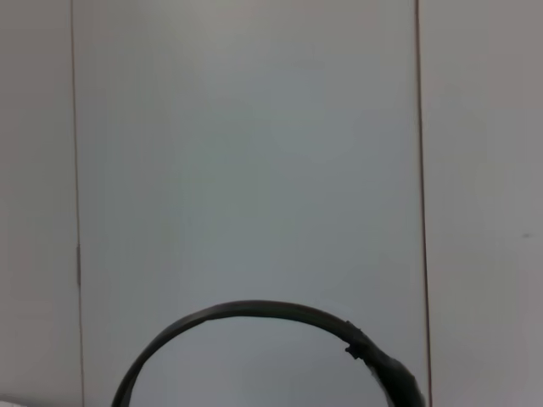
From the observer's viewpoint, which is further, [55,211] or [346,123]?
[55,211]

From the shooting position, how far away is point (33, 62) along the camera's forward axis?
0.620 m

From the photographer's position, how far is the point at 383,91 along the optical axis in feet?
1.455

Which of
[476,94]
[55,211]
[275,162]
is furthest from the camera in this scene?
[55,211]

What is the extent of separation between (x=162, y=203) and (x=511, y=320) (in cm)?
34.8

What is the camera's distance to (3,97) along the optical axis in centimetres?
64.4

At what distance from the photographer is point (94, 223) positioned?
1.932 feet

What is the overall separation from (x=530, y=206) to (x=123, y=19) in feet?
1.456

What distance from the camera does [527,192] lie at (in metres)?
0.400

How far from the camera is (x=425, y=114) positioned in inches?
16.91

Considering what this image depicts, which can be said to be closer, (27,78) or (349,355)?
(349,355)

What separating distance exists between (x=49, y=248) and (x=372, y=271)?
0.394m

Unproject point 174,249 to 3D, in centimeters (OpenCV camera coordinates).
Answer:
(-10.9, 4.8, 54.3)

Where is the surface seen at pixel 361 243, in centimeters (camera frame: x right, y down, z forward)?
(7.5, 3.5, 45.5)

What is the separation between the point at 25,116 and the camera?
2.062 feet

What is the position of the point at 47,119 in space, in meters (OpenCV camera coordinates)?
(-0.271, -0.100, 0.613)

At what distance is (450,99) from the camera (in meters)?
0.421

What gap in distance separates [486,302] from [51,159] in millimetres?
495

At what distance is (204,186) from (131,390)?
24.6 centimetres

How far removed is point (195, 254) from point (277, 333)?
0.117 meters

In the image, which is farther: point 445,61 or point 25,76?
point 25,76

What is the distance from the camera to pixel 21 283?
645 mm

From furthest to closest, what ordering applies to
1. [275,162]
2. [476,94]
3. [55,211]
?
1. [55,211]
2. [275,162]
3. [476,94]
